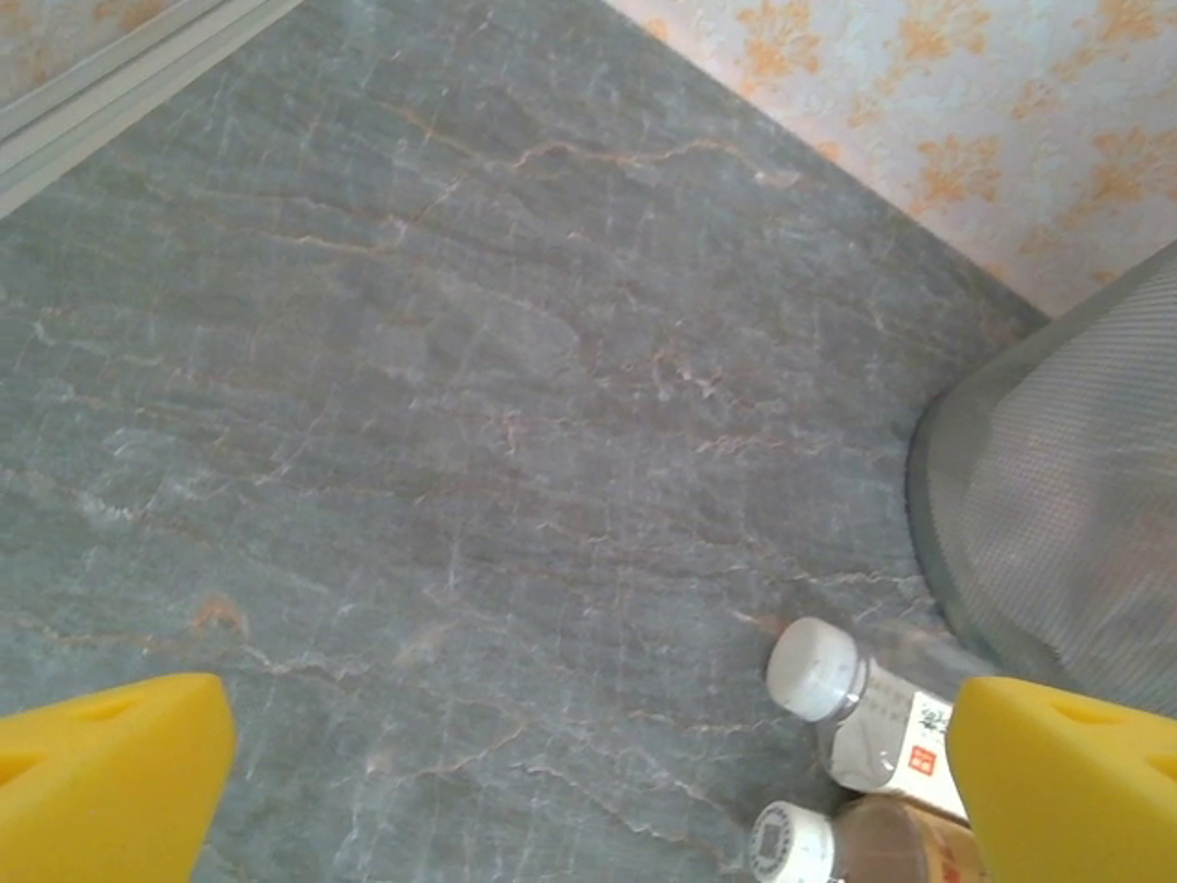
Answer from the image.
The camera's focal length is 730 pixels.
Q: Should a centred tool travel towards or away from the right side of the frame to grab the white-labelled bottle at (879, 725)?
A: towards
Q: Which side of the white cap at (815, 653) do I nudge, left or right, so it ends up closer to the middle of the image?
A: right
Q: To slide the white cap at (815, 653) toward the centre of the photo, which side of it should you push on, left or right?
A: right
